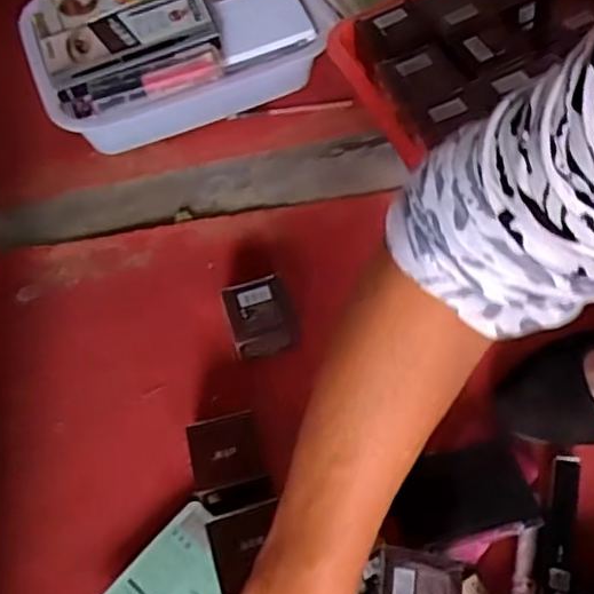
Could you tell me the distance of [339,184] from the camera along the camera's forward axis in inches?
26.82

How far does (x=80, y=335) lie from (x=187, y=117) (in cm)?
23.7

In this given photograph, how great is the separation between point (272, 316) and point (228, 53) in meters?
0.266

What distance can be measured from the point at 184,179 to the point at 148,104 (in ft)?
0.268

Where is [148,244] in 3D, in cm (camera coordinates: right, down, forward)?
(-13.8, -5.0, 66.4)

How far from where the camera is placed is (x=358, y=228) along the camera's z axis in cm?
67.3

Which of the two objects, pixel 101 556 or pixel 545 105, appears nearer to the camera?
pixel 545 105

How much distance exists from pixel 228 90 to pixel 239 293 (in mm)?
214

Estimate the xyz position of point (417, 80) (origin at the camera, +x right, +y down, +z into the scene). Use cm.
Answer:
(9.3, -16.8, 54.5)

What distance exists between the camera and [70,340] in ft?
2.058

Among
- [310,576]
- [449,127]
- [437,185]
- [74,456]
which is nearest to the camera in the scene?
[437,185]

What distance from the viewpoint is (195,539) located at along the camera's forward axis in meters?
0.527

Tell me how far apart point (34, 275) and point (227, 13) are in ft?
1.040

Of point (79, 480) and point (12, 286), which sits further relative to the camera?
point (12, 286)

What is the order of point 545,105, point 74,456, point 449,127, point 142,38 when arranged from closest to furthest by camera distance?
1. point 545,105
2. point 449,127
3. point 74,456
4. point 142,38

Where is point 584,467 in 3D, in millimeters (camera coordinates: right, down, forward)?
(218, 128, 548)

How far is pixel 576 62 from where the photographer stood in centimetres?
23.7

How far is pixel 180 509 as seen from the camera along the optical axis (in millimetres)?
544

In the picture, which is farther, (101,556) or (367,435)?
(101,556)

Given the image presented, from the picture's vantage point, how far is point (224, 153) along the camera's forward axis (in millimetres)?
722

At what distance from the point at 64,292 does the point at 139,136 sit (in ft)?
0.572

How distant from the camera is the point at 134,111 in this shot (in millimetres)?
663

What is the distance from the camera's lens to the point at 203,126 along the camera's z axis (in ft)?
2.405
